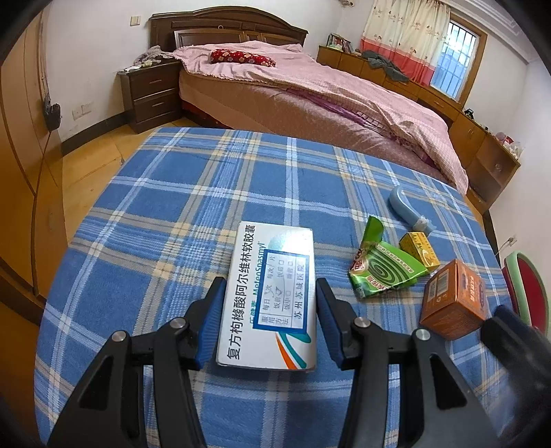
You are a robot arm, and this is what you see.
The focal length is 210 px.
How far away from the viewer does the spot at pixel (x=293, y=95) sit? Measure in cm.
~82 cm.
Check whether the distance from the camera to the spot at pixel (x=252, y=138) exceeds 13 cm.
Yes.
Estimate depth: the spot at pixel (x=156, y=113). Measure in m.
~1.26 m.
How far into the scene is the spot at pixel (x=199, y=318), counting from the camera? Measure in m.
~0.08 m.
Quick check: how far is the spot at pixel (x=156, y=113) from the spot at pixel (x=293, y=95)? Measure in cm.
~110 cm.
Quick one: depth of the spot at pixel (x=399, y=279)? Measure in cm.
~14 cm.
